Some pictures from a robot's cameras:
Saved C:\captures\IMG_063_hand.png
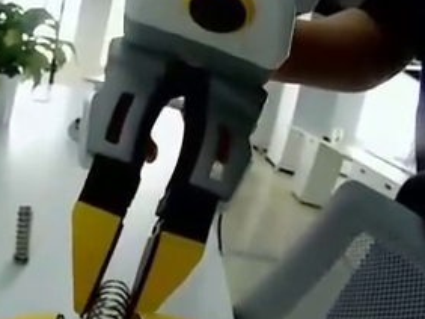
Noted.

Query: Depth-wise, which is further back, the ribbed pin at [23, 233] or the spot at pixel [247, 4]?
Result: the ribbed pin at [23, 233]
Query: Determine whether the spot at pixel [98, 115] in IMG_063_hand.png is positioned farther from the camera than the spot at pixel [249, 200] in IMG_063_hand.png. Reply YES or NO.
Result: NO
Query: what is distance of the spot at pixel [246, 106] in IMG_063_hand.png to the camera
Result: 16.0 cm
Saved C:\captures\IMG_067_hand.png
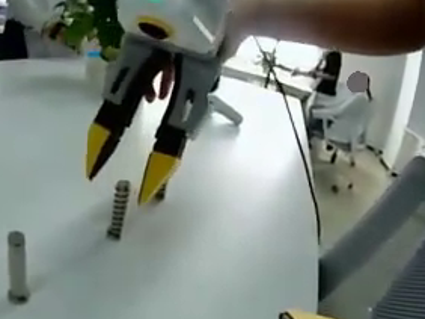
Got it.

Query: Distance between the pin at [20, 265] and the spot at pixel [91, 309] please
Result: 6.3 cm
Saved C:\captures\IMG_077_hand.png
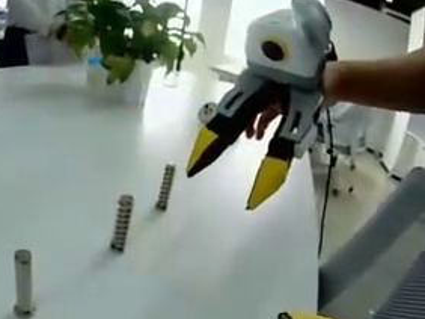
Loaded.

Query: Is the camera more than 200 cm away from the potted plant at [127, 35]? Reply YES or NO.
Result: NO
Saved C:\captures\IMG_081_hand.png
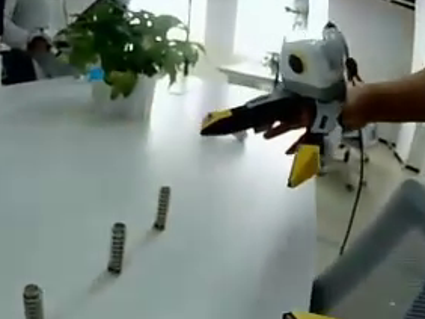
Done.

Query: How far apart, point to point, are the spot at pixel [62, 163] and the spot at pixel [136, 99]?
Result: 37.0 cm
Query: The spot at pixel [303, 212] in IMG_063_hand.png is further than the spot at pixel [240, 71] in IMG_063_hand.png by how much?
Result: 312.6 cm
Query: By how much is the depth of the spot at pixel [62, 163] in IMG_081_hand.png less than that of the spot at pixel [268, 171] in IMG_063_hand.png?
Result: 412.7 cm
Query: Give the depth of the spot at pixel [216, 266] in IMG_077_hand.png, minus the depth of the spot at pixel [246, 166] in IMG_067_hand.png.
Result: -24.5 cm
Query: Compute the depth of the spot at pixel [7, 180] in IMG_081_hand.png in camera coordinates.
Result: 41.7 cm
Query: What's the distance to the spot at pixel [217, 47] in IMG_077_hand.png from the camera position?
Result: 469.4 cm
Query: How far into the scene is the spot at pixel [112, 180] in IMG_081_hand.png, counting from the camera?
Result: 49.0 cm
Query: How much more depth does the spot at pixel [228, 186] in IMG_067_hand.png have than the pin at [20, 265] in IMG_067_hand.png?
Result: 29.3 cm
